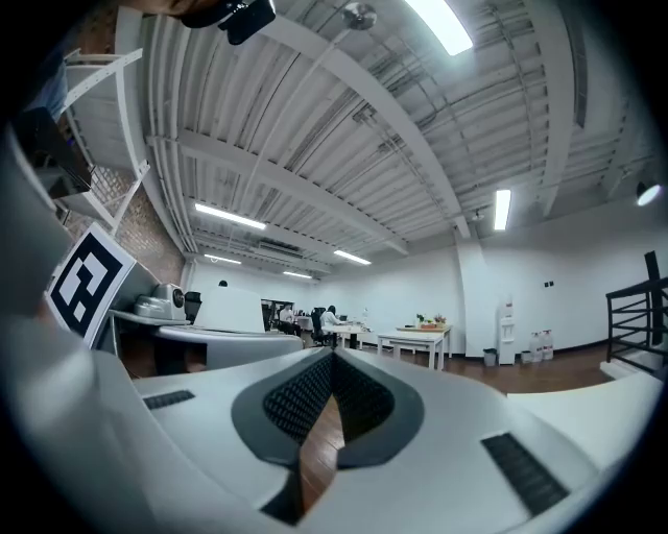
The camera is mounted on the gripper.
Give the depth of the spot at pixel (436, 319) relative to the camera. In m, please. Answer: Relative to the camera, the spot at pixel (436, 319) sits at a depth of 2.814 m.
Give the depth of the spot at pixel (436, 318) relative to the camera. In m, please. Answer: Relative to the camera, the spot at pixel (436, 318) sits at a depth of 2.816 m.
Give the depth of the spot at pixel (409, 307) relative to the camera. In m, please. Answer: Relative to the camera, the spot at pixel (409, 307) sits at a depth of 3.597 m.
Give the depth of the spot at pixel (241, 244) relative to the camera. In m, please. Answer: Relative to the camera, the spot at pixel (241, 244) sits at a depth of 3.980 m.
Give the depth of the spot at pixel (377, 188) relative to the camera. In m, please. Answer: Relative to the camera, the spot at pixel (377, 188) sits at a depth of 2.242 m.
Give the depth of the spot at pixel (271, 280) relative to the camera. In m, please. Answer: Relative to the camera, the spot at pixel (271, 280) sits at a depth of 5.049 m.
